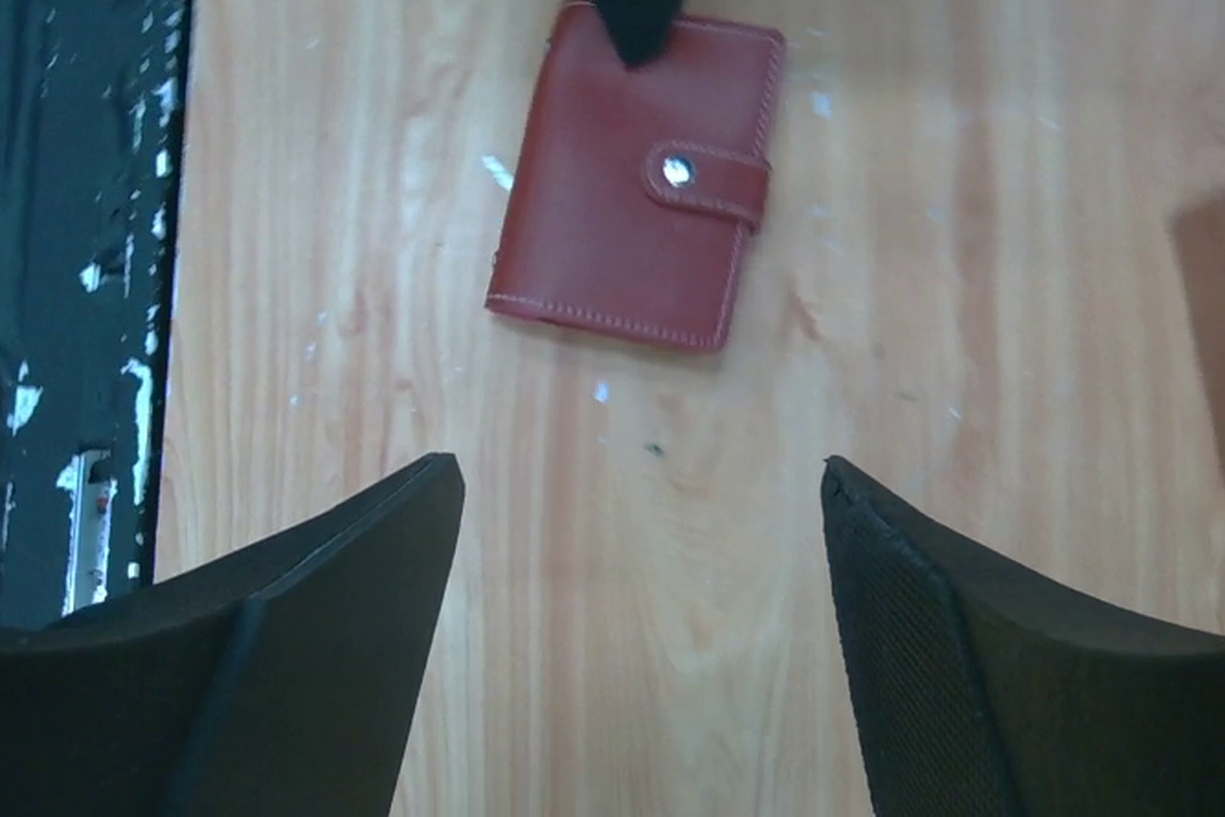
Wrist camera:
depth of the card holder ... 0.243 m
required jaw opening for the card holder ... 0.078 m
